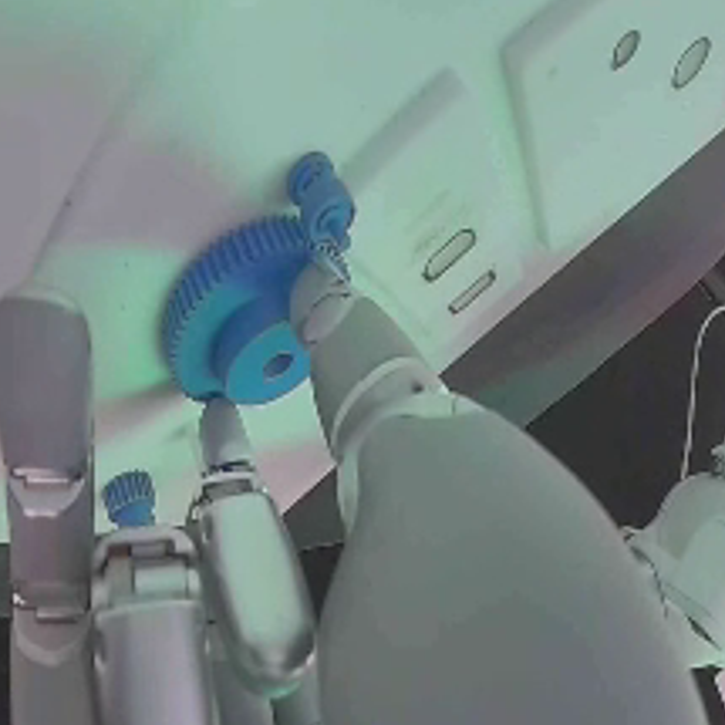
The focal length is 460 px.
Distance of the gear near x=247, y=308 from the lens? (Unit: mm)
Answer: 133 mm
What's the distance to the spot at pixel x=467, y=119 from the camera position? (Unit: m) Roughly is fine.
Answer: 0.13 m
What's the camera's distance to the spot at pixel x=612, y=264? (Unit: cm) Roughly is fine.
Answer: 30 cm
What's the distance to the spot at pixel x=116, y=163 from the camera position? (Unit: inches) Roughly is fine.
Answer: 4 in
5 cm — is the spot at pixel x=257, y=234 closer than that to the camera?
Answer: no
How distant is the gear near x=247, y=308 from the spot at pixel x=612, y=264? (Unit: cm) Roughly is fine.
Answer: 28 cm
